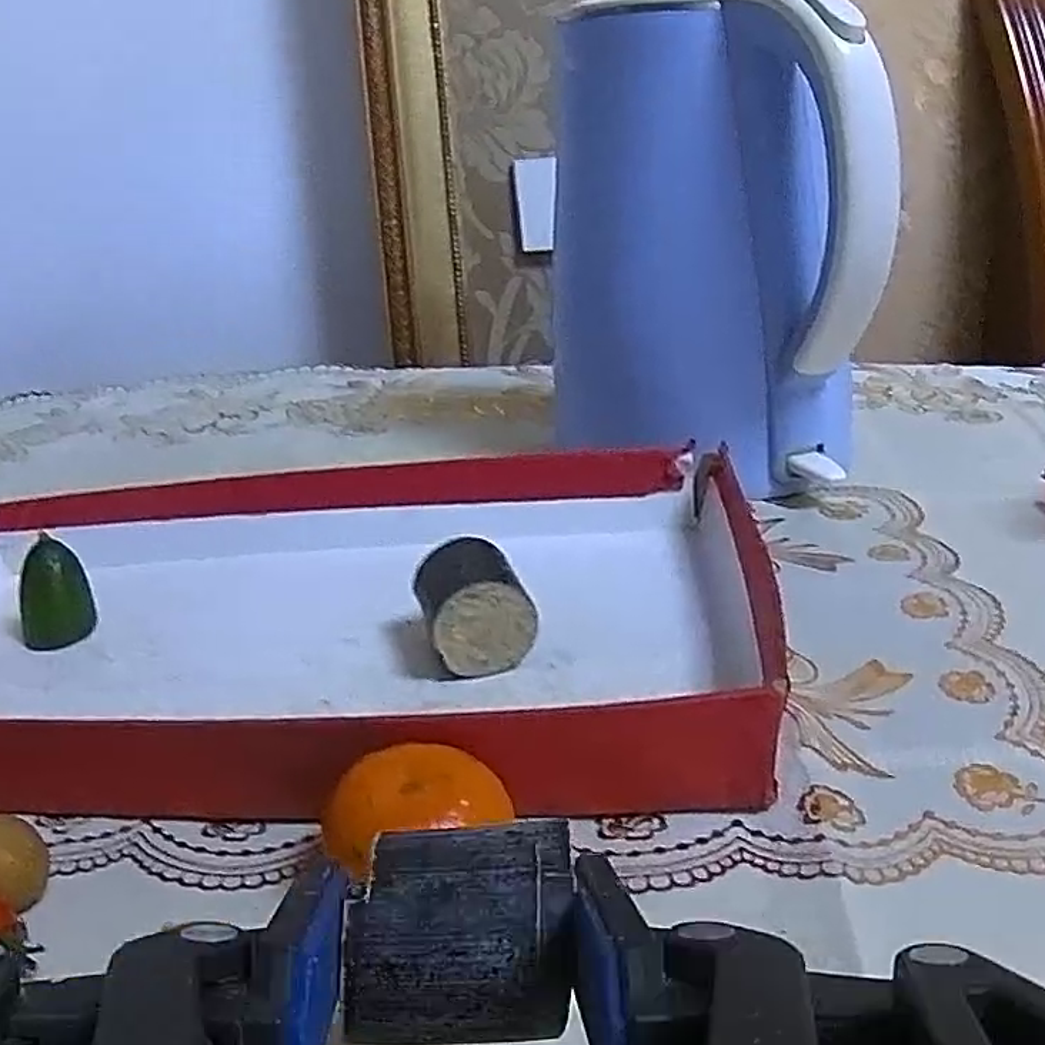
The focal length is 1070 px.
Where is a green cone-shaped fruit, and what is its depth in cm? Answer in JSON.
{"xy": [57, 598], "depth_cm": 37.6}
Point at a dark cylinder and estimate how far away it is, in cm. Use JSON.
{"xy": [476, 608], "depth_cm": 32.4}
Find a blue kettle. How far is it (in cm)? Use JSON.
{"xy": [697, 234], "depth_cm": 42.2}
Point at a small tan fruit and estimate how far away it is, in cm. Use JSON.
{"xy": [0, 855], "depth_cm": 24.2}
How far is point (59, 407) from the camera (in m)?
0.775
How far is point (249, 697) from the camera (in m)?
0.339
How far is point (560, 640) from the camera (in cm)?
35.2
